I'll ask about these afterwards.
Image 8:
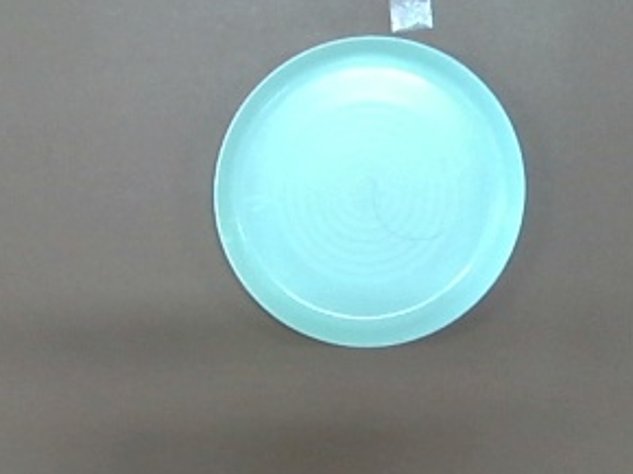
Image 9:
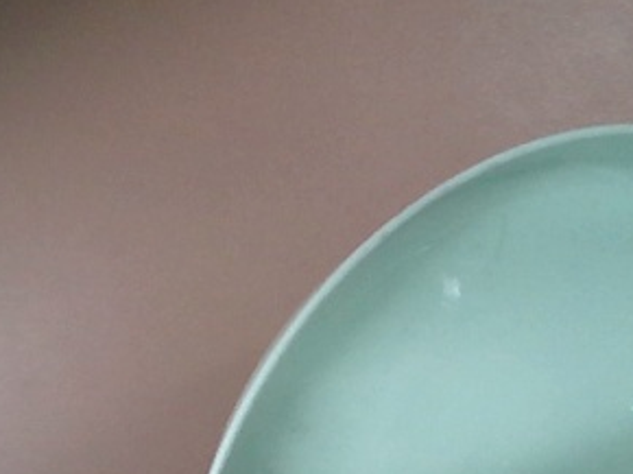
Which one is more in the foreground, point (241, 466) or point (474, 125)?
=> Point (241, 466).
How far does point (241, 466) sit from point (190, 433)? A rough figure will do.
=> 13 inches.
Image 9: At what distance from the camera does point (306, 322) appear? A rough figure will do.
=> 6 inches.
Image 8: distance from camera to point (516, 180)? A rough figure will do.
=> 20 inches.
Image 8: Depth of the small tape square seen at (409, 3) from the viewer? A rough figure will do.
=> 20 inches.
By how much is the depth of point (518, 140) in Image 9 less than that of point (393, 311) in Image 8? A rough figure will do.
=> 6 inches.
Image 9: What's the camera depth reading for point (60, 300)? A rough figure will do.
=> 20 inches.
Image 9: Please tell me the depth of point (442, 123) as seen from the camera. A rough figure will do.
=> 15 inches.
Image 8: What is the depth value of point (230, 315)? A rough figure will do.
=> 21 inches.
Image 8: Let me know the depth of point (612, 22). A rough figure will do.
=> 20 inches.
